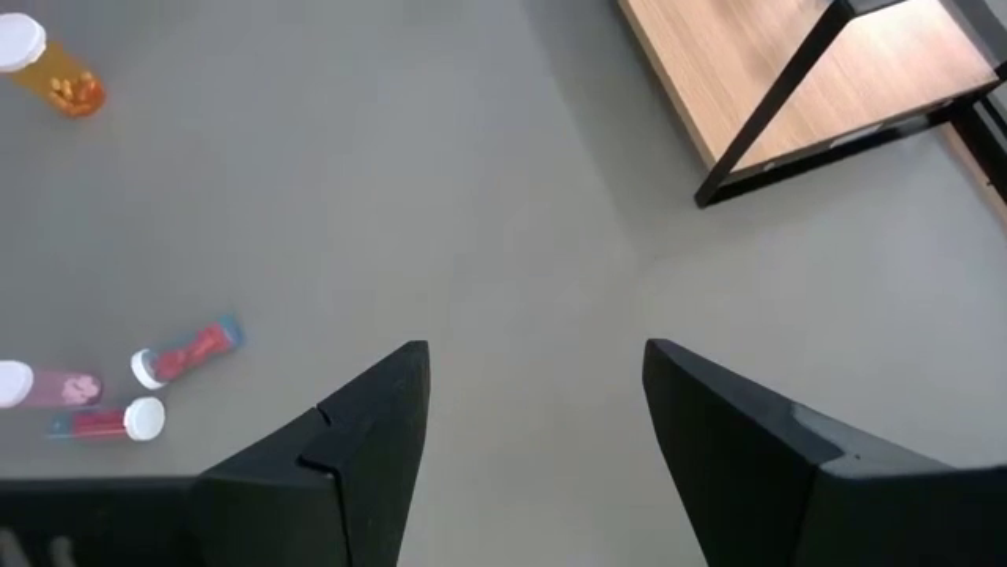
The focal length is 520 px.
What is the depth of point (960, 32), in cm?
34.0
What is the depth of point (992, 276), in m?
0.34
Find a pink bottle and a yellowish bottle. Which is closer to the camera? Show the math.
Pink bottle: at (33, 388), depth ≈ 29.9 cm
Yellowish bottle: at (40, 65), depth ≈ 36.7 cm
Comparison: 29.9 < 36.7
Closer: pink bottle
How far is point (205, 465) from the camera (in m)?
0.33
